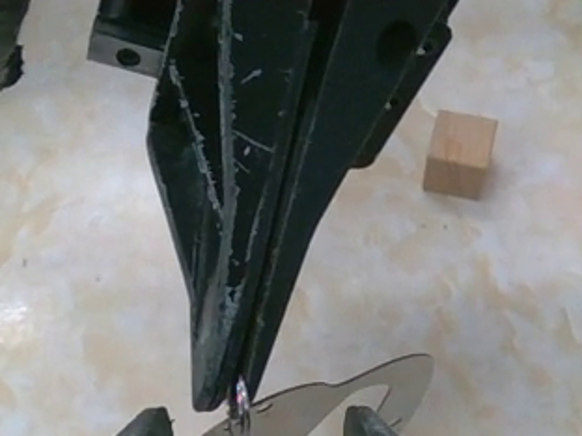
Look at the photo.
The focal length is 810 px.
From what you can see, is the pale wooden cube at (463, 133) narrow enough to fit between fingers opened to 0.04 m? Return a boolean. True
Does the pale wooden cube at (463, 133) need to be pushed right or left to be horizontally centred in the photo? left
